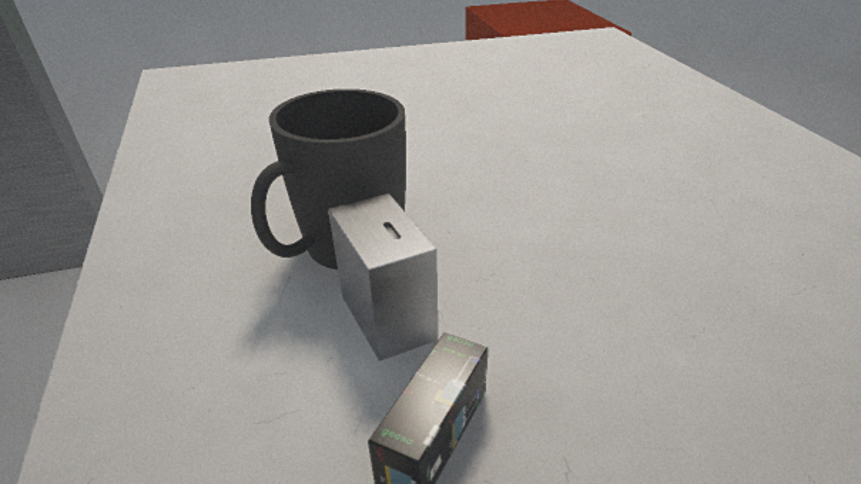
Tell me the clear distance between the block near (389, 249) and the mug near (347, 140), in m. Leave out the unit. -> 0.016
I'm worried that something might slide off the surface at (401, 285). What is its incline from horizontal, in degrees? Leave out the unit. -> 90
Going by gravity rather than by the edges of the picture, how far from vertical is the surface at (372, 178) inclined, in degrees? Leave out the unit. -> 2
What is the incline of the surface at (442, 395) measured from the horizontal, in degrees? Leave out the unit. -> 0
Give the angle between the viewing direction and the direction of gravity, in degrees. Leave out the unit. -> 55
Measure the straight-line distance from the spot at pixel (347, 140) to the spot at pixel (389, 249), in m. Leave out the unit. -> 0.090
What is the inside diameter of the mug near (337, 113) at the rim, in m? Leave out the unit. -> 0.089
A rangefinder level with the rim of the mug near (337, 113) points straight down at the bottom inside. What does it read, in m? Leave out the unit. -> 0.112
